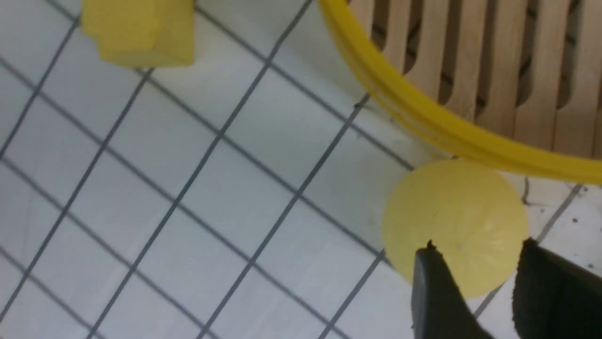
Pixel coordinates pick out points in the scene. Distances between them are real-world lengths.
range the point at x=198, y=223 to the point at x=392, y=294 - 10 centimeters
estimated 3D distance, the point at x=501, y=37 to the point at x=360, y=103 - 6 centimeters
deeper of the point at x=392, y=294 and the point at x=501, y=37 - the point at x=392, y=294
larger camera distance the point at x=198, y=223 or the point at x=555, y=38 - the point at x=198, y=223
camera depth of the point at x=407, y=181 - 17 centimeters
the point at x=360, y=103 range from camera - 19 centimeters
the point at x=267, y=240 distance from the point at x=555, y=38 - 14 centimeters
